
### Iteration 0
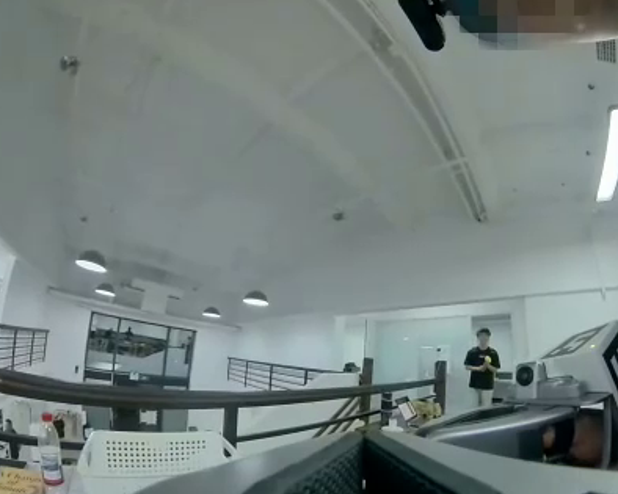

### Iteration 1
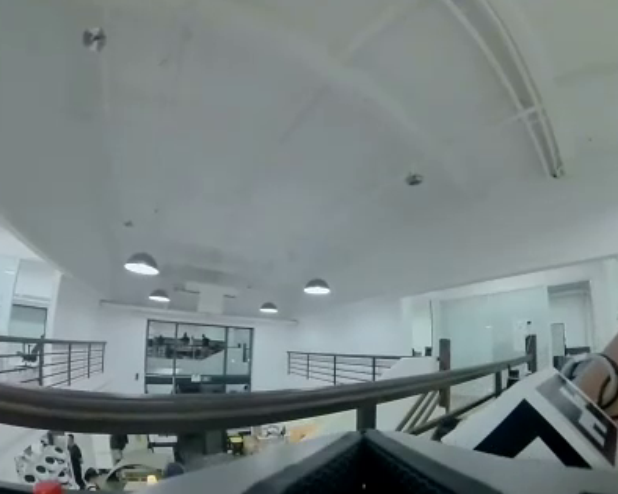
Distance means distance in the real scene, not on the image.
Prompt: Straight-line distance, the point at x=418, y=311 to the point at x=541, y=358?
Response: About 2.86 meters.

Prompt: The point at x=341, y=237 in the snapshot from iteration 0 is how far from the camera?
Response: About 4.60 meters.

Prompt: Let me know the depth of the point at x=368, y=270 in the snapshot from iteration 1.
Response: About 4.86 meters.

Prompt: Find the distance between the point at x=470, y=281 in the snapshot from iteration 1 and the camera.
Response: About 2.99 meters.

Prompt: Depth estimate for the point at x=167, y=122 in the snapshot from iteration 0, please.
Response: About 2.72 meters.

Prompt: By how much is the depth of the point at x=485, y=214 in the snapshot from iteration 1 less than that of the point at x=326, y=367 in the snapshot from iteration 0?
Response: 1.46 meters.

